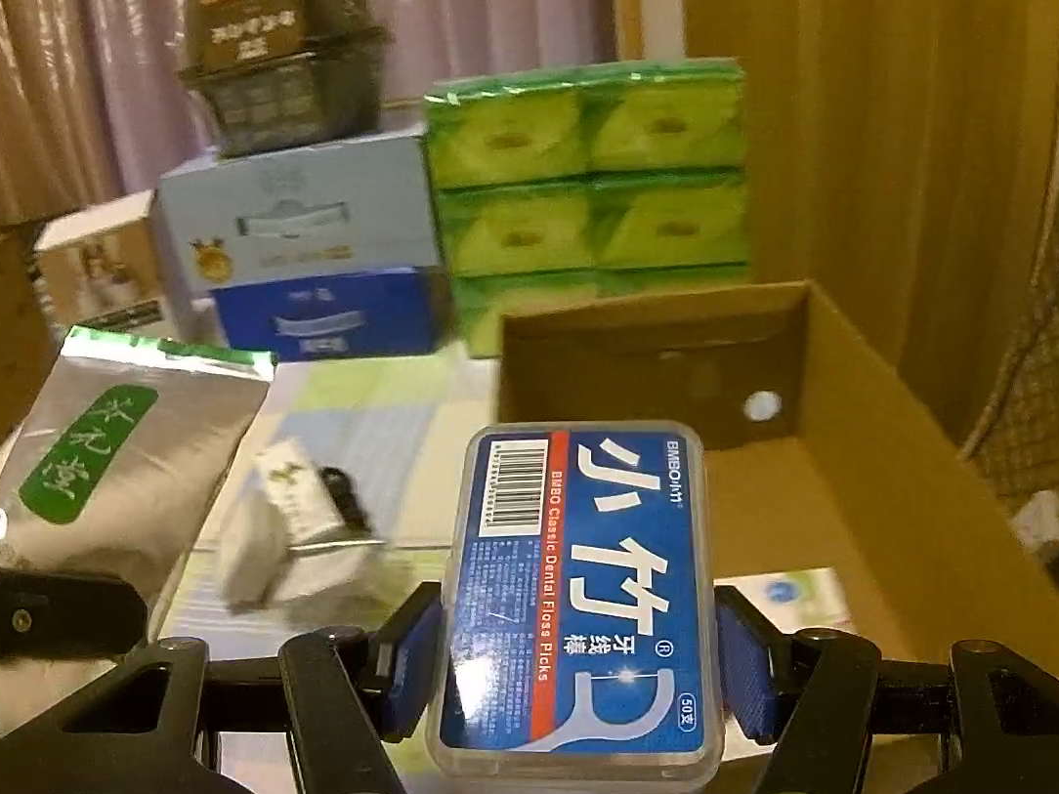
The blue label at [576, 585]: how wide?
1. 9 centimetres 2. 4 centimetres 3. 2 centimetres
2
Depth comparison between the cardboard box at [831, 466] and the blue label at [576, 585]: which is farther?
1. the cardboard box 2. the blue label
1
